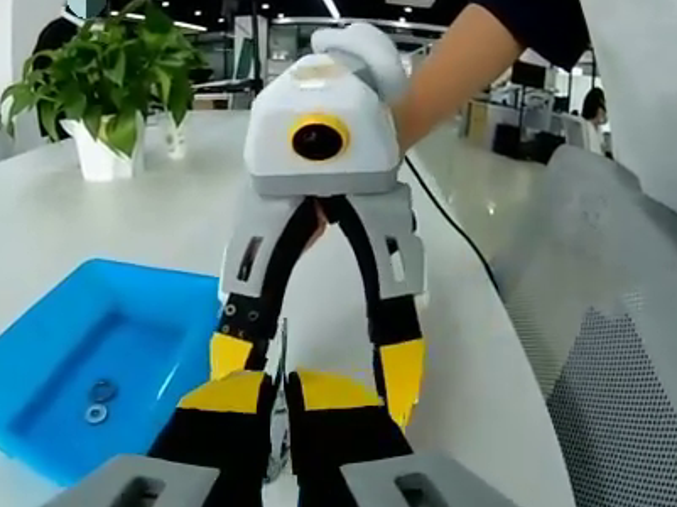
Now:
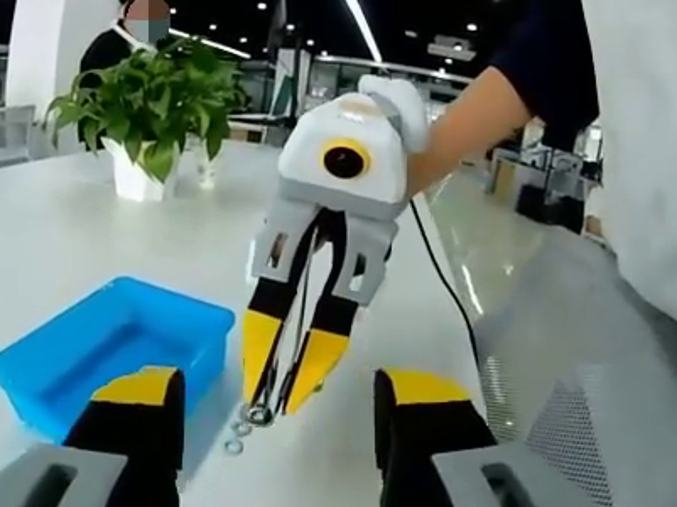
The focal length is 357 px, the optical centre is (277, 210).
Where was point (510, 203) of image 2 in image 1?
[486, 144]
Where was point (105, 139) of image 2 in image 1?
[64, 122]
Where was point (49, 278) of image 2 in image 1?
[19, 275]
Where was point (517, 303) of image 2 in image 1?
[531, 232]
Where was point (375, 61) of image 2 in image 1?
[334, 18]
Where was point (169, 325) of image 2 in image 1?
[153, 305]
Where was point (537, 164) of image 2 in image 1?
[509, 103]
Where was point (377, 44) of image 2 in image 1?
[333, 0]
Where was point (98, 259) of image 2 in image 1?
[70, 246]
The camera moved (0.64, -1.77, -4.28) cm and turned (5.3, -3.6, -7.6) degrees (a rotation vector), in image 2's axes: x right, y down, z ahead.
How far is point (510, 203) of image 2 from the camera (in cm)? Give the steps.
Same point in image 1: (486, 144)
Lens distortion: too large to triangulate
Depth by eye ~ 443.2 cm
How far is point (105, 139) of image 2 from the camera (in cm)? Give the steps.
Same point in image 1: (64, 122)
Lens distortion: too large to triangulate
Depth by eye ~ 65.5 cm
